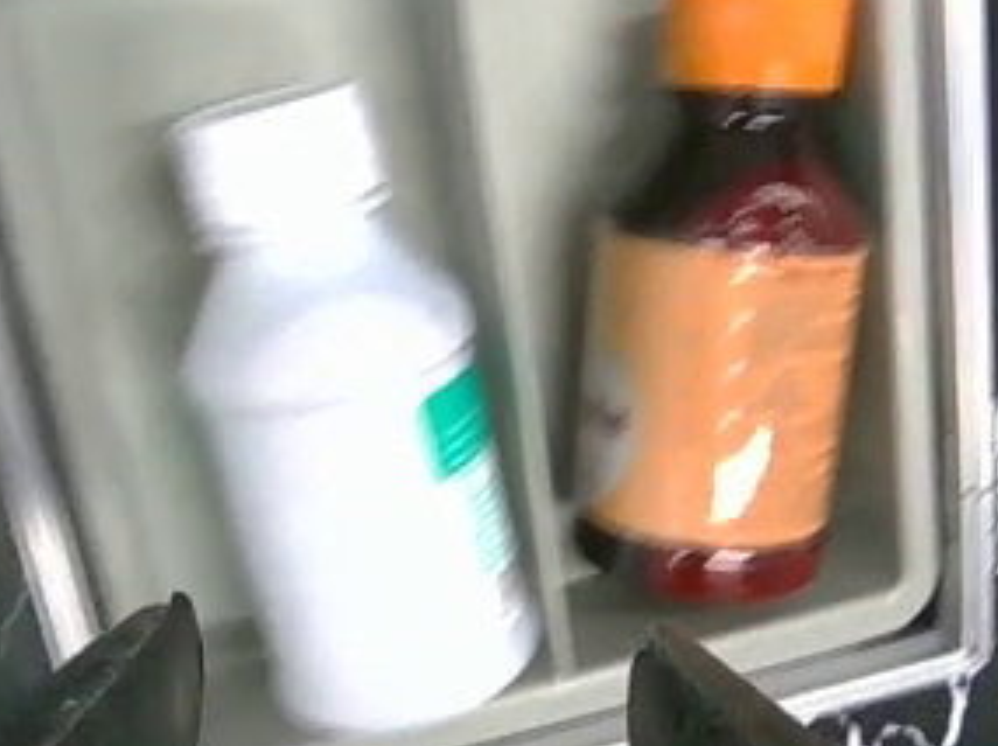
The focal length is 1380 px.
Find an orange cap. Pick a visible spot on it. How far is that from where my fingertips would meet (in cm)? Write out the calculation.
Where the fingertips would meet: at (406, 647), depth ≈ 14.9 cm
Orange cap: at (740, 33), depth ≈ 20.8 cm
Ahead = object depth - fingertip depth = 20.8 - 14.9 = 5.9 cm
Right of the fingertips ≈ 5.0 cm
Down from the fingertips ≈ -8.5 cm
Distance = √(ahead² + right² + down²) = √(5.9² + 5.0² + (-8.5)²) = 11.5 cm
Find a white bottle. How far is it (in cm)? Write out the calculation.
Pixel: (334, 390)
Opposite edges: (274, 97), (409, 727)
Size in pixels = √((409 - 274)² + (727 - 97)²) = 644 px
True size ≈ 10.0 cm
Distance = focal length × true size / size in pixels = 1380 × 10.0 / 644 = 21.4 cm
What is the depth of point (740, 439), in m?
0.221
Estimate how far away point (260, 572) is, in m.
0.220
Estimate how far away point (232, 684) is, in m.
0.237
